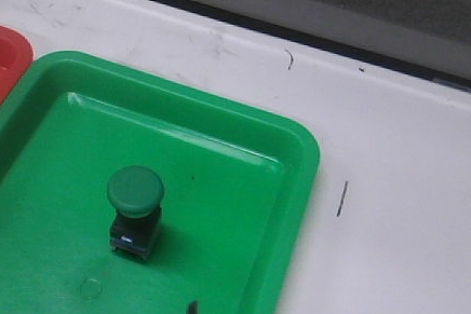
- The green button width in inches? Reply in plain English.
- The green button: about 1.5 inches.
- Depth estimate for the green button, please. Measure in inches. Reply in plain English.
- 13.8 inches, roughly.
